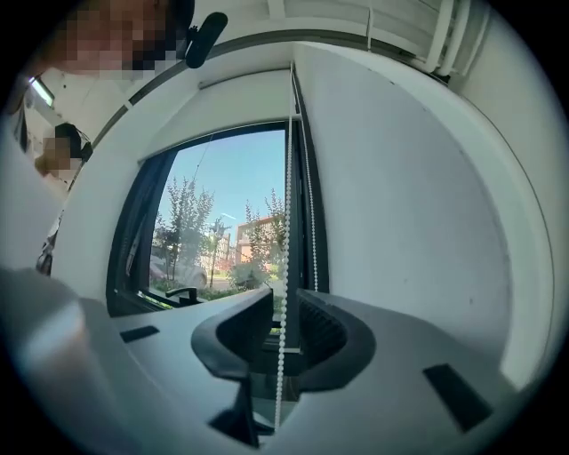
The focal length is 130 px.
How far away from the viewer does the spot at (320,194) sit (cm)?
26.8
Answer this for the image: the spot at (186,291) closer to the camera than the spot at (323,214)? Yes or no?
no
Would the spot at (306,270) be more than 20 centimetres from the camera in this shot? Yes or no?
yes
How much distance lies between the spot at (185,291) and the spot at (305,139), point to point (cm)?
57.3
